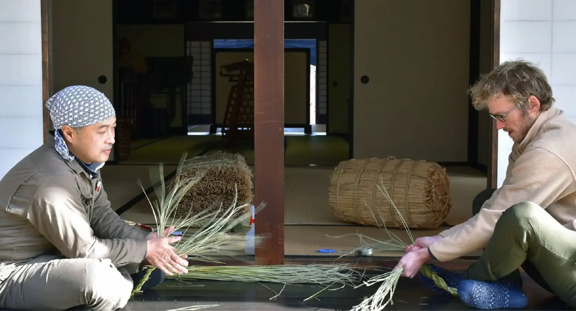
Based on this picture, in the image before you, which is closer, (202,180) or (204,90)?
(202,180)

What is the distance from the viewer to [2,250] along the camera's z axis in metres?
2.30

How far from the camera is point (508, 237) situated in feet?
7.38

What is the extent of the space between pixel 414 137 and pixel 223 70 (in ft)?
22.0

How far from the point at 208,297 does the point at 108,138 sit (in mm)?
737

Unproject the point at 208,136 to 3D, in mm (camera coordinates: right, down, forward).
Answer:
(-1354, -332, 11688)

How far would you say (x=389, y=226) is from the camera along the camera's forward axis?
13.7 ft

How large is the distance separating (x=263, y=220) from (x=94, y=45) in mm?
5370

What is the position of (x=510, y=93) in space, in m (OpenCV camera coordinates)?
(0.77, -0.21, 2.38)

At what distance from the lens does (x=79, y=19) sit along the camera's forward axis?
7.68 m

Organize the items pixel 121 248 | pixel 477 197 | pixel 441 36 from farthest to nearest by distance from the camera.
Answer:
pixel 441 36
pixel 477 197
pixel 121 248

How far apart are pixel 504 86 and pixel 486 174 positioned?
14.8 feet

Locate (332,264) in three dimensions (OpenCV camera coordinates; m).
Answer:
(0.19, 0.47, 2.97)

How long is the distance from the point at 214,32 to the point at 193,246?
9.59 metres

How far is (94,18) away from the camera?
7617mm

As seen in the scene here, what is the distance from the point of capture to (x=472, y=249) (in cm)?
245

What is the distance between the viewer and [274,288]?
2.77 m

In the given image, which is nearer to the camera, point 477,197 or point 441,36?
point 477,197

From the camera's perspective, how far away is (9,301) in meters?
2.29

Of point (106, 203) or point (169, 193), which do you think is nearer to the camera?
point (106, 203)

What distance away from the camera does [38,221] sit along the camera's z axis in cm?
222

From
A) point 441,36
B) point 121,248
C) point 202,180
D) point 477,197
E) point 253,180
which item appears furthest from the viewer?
point 441,36

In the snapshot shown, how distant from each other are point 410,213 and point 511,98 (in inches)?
71.2
